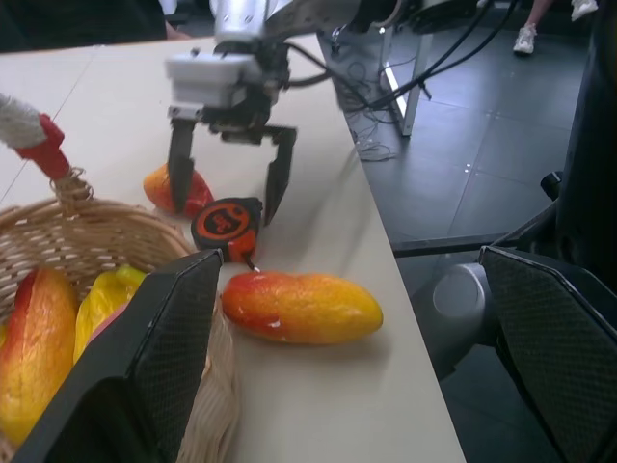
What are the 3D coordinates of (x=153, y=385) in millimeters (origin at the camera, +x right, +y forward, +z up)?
(-25, 61, -25)

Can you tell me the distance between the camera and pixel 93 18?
866 mm

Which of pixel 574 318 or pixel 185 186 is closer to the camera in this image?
pixel 574 318

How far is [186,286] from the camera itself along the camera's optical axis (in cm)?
7.5

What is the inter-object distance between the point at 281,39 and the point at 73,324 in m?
0.249

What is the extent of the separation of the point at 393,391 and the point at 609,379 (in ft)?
0.749

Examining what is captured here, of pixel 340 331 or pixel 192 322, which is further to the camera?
pixel 340 331

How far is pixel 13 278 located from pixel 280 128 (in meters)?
0.227

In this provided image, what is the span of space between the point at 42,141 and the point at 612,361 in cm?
23.3

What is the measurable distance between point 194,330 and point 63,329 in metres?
0.221

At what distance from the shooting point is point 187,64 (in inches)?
10.05

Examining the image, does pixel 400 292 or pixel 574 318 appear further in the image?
pixel 400 292

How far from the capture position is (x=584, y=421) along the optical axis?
2.58 inches

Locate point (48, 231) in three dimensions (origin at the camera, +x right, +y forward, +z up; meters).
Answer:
(-0.181, 0.262, 0.001)

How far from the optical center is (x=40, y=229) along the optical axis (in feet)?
0.843

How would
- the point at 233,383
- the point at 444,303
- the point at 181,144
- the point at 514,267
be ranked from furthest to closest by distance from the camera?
the point at 444,303, the point at 181,144, the point at 233,383, the point at 514,267

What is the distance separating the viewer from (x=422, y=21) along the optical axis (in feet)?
1.023

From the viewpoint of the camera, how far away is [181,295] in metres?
0.073

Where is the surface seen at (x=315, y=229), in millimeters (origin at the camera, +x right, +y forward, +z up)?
(7, 374, 4)

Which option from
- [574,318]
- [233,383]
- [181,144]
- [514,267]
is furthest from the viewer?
[181,144]

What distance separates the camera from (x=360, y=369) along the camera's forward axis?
279mm

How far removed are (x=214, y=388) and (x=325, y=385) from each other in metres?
0.098

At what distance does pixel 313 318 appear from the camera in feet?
0.835
